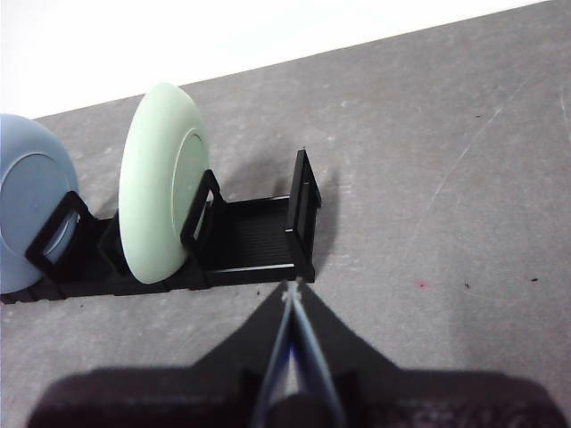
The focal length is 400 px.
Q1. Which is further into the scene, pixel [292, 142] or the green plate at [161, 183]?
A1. pixel [292, 142]

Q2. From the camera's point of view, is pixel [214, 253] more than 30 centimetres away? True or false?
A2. true

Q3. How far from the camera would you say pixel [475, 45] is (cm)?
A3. approximately 62.2 centimetres

